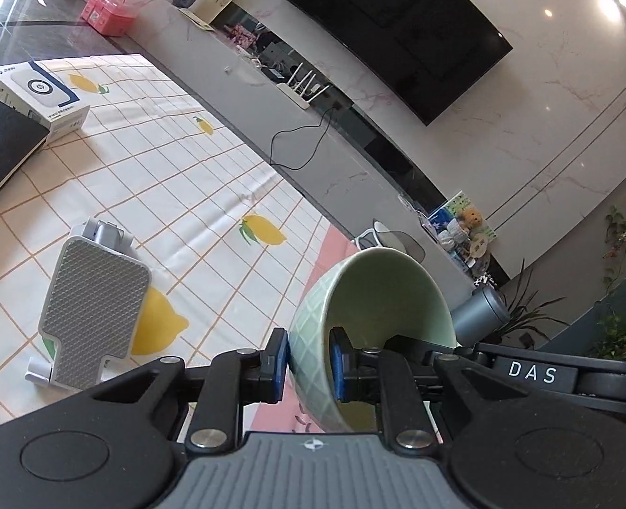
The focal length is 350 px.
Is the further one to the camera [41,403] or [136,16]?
[136,16]

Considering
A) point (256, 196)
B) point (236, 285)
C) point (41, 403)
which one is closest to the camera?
point (41, 403)

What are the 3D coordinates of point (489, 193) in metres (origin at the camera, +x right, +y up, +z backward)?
(1.058, 0.361, -1.893)

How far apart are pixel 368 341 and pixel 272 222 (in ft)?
1.147

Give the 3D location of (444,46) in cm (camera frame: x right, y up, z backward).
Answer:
(68.4, 107.8, -149.7)

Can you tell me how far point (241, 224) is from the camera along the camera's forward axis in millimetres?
449

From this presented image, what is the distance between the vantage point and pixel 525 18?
4.498 feet

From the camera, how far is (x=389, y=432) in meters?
0.062

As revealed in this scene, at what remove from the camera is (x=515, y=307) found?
209.4 centimetres

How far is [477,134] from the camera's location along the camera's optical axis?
175.4 centimetres

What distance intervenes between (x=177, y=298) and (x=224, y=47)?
1.699 m

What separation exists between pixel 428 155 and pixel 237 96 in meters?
1.099

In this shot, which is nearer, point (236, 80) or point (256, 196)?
point (256, 196)

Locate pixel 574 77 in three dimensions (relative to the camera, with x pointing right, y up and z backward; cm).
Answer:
(154.8, 104.6, -144.8)

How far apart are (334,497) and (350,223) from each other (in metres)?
1.841

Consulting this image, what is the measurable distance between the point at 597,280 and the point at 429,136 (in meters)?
1.704

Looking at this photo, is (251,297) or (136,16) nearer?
(251,297)

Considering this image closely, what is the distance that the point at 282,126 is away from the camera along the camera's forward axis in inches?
66.78

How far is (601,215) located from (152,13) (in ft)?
10.086

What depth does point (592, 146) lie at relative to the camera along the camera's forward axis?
1.601 meters

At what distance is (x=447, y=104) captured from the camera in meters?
1.638

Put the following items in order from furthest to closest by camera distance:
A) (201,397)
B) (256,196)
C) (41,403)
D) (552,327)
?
(552,327) → (256,196) → (41,403) → (201,397)

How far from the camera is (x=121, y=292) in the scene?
20.5 centimetres
